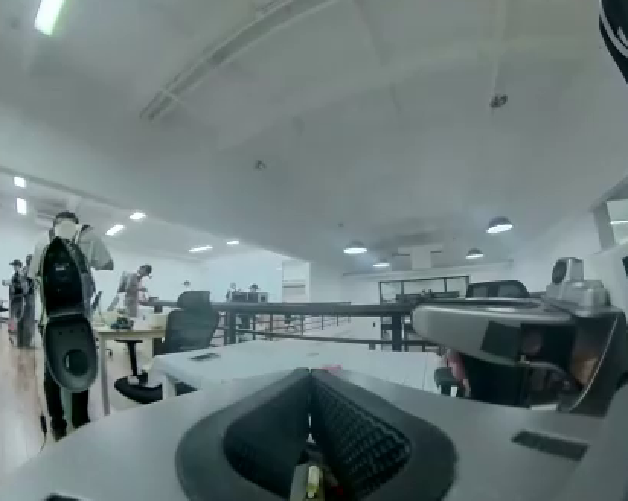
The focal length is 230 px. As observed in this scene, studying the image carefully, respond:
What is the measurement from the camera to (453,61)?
6.437 feet

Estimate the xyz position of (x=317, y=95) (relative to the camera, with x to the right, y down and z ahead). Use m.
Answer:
(0.056, -2.022, 2.650)

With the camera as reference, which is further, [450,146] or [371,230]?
[371,230]

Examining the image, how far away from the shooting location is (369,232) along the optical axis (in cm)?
620.3

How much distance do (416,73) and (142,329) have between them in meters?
4.05

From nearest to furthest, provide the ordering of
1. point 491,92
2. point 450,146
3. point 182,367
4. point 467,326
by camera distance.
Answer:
point 467,326, point 182,367, point 491,92, point 450,146

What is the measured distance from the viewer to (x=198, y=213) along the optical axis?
3494 millimetres

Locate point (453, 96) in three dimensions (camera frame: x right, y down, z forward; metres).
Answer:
(1.848, -2.042, 2.443)

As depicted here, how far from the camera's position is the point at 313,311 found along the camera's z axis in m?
1.61

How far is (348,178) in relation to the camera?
4.46 metres

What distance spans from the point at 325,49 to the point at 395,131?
5.521 feet

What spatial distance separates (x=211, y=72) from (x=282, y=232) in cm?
350.1

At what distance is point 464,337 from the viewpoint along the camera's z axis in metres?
0.12

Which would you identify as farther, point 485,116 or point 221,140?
point 221,140

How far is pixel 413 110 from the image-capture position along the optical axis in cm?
277.7

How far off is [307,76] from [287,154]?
1.55 metres

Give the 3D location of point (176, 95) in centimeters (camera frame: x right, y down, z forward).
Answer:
(-165.6, -189.5, 221.1)

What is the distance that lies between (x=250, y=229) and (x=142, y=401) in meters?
3.63

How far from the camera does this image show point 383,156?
378.0cm

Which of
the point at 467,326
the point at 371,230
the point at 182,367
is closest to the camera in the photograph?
the point at 467,326

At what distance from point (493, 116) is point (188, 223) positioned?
4.92 metres

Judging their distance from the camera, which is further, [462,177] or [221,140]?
[462,177]

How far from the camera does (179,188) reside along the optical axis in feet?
10.30
